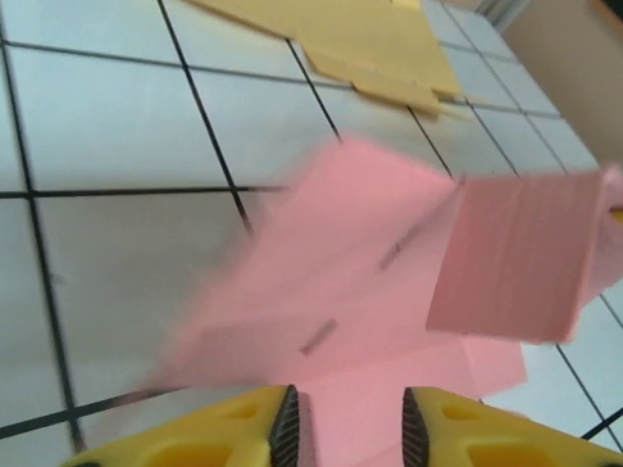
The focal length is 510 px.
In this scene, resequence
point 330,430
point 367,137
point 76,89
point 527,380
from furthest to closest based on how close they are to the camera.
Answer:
point 367,137, point 527,380, point 76,89, point 330,430

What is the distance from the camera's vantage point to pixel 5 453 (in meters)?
0.175

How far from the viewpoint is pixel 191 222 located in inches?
10.35

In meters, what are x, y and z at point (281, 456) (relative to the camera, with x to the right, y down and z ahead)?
(-0.004, 0.033, 0.077)

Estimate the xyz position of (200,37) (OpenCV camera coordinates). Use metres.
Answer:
(-0.077, -0.137, 0.356)

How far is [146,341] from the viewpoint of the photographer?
218mm

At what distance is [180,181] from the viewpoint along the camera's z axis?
27.5 centimetres

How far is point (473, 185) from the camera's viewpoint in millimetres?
129

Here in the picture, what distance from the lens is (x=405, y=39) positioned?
0.510 meters

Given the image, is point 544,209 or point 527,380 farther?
point 527,380

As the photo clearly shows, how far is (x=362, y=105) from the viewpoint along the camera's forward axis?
1.326 ft

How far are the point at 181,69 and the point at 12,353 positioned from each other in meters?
0.202

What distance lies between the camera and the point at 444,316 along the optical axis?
0.408ft

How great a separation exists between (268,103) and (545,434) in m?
0.310

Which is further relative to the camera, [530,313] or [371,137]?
[371,137]

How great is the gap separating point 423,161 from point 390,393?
8.16 inches

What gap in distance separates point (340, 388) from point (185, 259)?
0.316 feet

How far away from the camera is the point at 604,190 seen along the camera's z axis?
106mm

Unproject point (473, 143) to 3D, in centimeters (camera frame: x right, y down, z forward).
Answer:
(15.1, -8.4, 46.1)

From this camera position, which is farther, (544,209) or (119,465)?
(544,209)

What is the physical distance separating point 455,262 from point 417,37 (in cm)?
45.5

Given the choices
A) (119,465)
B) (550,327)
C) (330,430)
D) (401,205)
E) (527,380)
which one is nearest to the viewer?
(119,465)

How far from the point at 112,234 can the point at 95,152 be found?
5.0cm
